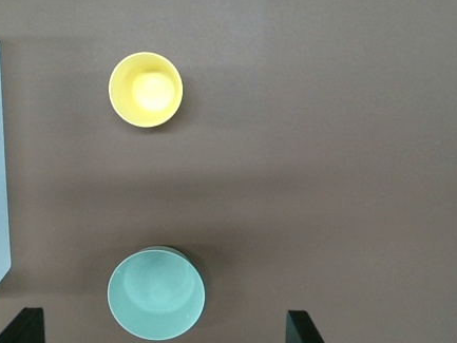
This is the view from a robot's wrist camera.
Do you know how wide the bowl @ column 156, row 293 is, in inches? ~4.8 in.
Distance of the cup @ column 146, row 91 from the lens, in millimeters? ~504 mm.
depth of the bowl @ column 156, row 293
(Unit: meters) ~0.553 m.
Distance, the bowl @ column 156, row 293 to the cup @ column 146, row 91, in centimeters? ~27.0 cm.
